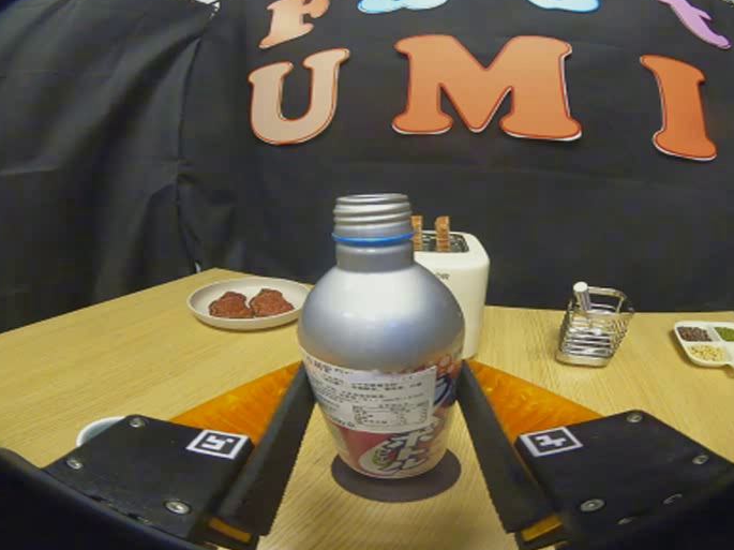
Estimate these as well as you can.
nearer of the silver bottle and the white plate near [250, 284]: the silver bottle
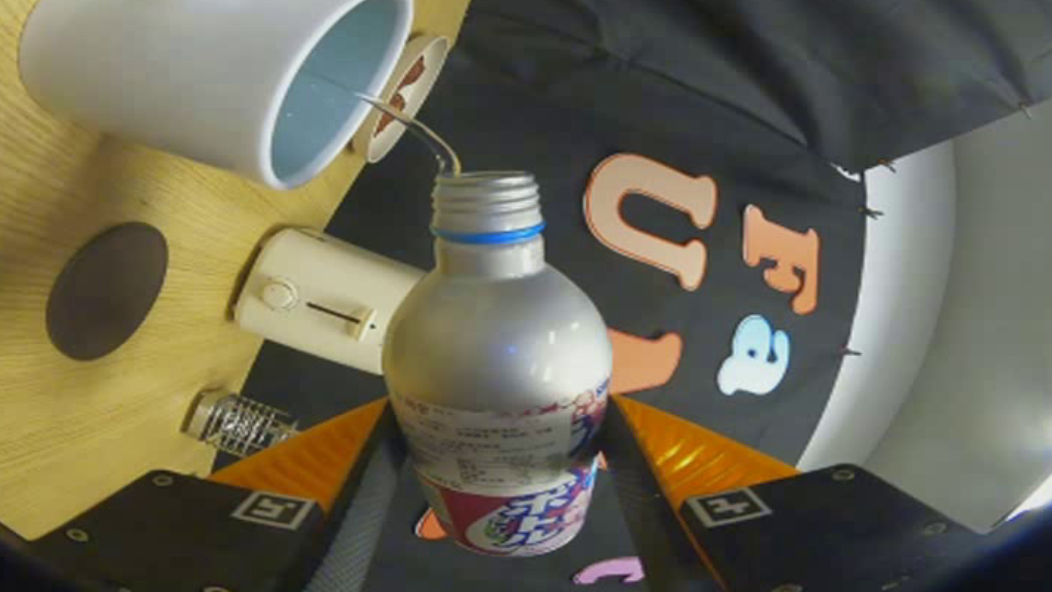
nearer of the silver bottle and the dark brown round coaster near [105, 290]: the silver bottle
